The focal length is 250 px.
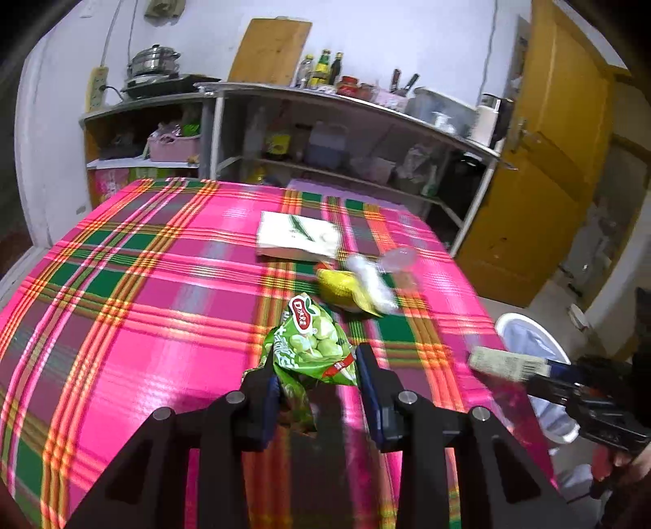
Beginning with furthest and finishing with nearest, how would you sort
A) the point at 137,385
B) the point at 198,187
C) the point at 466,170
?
the point at 466,170
the point at 198,187
the point at 137,385

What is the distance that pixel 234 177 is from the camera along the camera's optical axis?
1.070 meters

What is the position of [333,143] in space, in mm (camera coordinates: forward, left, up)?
(968, -45, 618)

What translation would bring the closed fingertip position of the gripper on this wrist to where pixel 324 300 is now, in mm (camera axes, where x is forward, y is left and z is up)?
(97, -2, 20)

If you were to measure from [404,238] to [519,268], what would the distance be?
1.258 metres

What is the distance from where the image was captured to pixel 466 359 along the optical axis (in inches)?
8.04

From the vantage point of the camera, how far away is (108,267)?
0.628ft

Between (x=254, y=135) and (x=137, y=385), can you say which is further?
(x=254, y=135)

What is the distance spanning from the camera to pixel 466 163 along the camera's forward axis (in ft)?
3.418

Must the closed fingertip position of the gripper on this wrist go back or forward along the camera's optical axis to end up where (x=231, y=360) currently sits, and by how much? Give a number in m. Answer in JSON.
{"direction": "forward", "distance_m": 0.031}

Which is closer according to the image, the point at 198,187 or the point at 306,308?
the point at 306,308

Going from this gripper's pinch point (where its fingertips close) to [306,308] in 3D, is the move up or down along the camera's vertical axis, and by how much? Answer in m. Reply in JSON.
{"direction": "up", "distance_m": 0.022}

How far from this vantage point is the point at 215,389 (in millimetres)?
142

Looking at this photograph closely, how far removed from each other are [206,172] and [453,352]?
92.0cm

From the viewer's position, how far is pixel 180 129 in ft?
2.183

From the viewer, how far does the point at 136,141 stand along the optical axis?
0.730 m

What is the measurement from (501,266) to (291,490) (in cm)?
143.4

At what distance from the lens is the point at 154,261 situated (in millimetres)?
216

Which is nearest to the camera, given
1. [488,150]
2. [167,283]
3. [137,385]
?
[137,385]

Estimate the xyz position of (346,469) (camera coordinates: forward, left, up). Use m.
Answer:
(0.119, -0.014, -0.110)

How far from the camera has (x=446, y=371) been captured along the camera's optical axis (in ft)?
0.624

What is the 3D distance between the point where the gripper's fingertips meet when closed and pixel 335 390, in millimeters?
50

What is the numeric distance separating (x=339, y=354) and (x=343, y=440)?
71mm

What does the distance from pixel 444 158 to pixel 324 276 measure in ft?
4.060

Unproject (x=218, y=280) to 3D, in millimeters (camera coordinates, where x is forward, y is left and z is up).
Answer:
(219, 97, 4)

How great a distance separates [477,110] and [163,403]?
111.6cm
